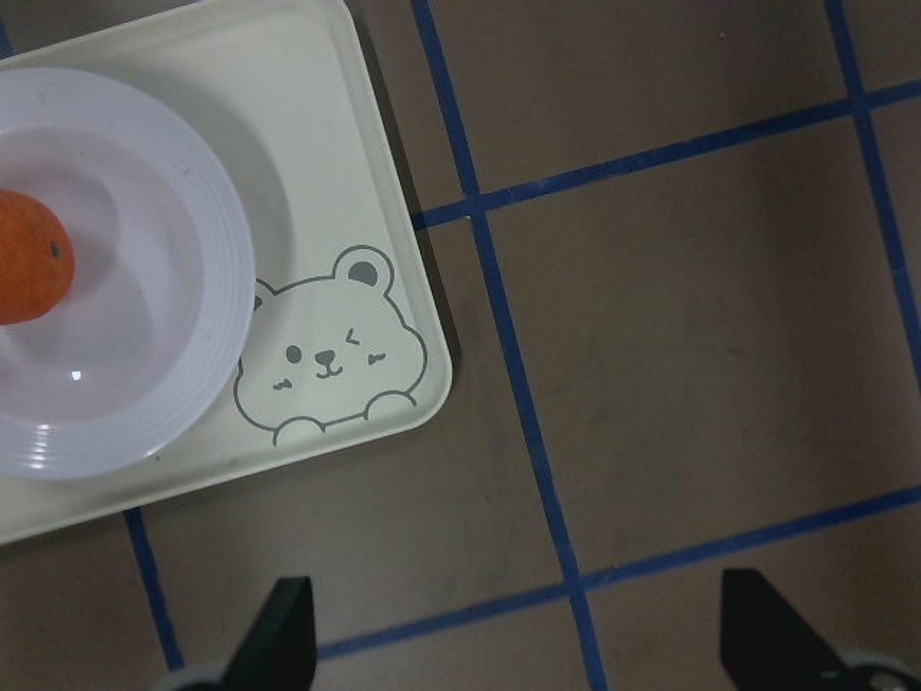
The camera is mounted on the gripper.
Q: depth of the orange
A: The distance from the camera to the orange is 34.1 cm.
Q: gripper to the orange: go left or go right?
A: Compared with the jaws, the orange is off to the left.
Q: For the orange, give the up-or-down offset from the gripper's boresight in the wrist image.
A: In the end effector frame, the vertical misalignment between the approach axis and the orange is 8.9 cm up.
